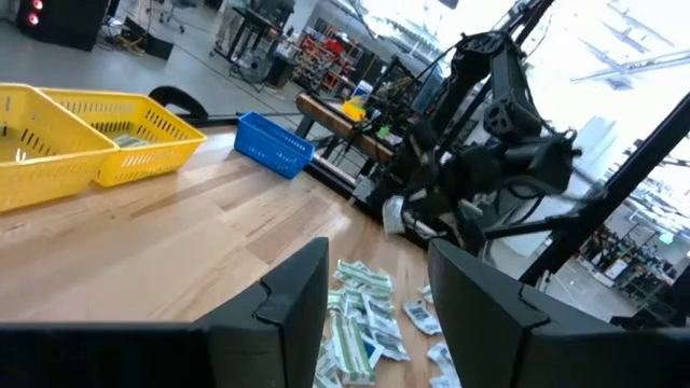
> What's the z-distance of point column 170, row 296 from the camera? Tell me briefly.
The depth at point column 170, row 296 is 29 centimetres.
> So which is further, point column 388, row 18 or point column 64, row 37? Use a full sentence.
Measured from the camera, the farther of point column 388, row 18 and point column 64, row 37 is point column 388, row 18.
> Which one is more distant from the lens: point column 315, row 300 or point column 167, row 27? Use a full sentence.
Comparing how far point column 315, row 300 and point column 167, row 27 are from the camera, the farther is point column 167, row 27.
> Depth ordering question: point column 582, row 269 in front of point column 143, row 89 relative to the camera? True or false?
false
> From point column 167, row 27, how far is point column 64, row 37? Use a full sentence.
Point column 167, row 27 and point column 64, row 37 sit about 193 centimetres from each other.
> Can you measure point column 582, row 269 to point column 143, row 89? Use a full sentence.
Measured in 3D, the distance from point column 582, row 269 to point column 143, row 89 is 473 centimetres.
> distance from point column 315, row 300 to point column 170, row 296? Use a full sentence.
The vector from point column 315, row 300 to point column 170, row 296 has a length of 26 centimetres.
